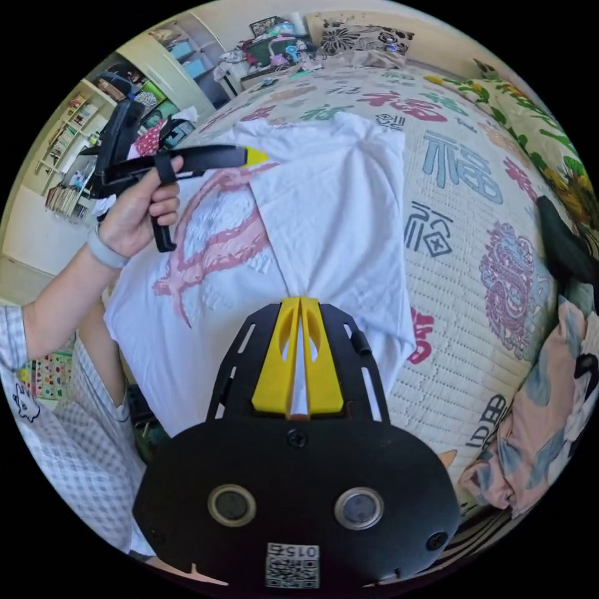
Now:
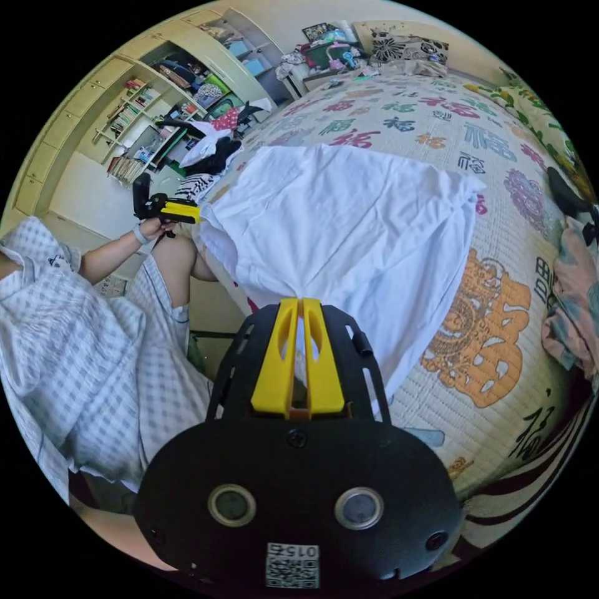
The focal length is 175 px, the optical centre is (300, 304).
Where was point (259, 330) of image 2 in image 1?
on the gripper
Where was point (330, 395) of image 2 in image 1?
on the gripper
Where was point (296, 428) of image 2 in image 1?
on the gripper
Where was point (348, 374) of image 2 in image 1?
on the gripper
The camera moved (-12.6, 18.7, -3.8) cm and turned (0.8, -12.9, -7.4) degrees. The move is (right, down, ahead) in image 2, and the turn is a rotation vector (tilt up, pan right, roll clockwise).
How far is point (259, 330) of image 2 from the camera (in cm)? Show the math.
Match in image 1: it moves with the camera, so can't triangulate
Depth by eye ≈ 9.1 cm
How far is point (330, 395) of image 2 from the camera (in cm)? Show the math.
Match in image 1: it moves with the camera, so can't triangulate
Depth by eye ≈ 6.2 cm
